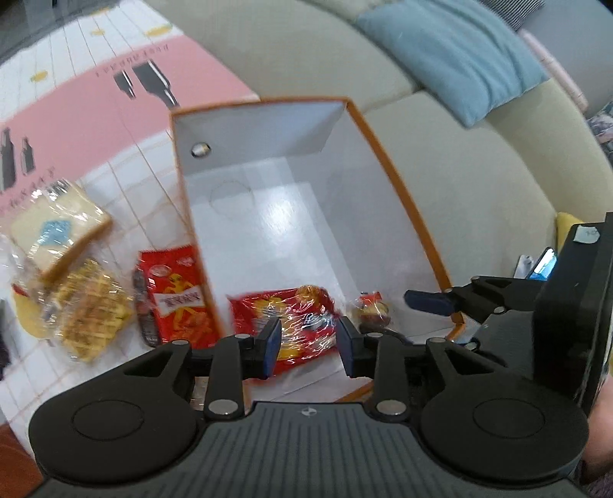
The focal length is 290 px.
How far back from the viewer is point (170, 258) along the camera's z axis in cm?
28.2

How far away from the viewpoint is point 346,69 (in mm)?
514

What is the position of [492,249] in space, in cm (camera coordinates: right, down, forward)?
(33.4, -1.2, 44.3)

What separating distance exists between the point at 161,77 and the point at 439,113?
1.890 feet

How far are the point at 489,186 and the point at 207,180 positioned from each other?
1.759ft

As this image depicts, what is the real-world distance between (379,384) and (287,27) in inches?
29.48

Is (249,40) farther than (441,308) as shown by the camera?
Yes

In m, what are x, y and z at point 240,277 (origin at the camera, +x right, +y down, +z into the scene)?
(-0.077, 0.024, 0.312)

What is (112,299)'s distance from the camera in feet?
0.71

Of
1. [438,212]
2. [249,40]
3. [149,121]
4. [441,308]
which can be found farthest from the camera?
[249,40]

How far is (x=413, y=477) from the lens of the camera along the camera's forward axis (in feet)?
0.12

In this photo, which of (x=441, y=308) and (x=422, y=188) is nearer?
(x=441, y=308)

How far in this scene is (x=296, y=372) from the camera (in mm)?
294

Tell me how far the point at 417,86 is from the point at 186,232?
0.62 meters

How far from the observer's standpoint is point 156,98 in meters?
0.36

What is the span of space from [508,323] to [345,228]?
0.840 feet

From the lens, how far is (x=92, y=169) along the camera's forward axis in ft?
0.97

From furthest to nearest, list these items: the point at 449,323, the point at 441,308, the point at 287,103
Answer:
the point at 287,103, the point at 449,323, the point at 441,308

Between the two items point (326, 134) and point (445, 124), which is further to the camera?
point (445, 124)

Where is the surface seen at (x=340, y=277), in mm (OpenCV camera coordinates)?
(39, 26, 348)

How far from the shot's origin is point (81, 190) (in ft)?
0.84

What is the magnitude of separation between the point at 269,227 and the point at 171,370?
0.913ft

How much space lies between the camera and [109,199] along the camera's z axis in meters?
0.29
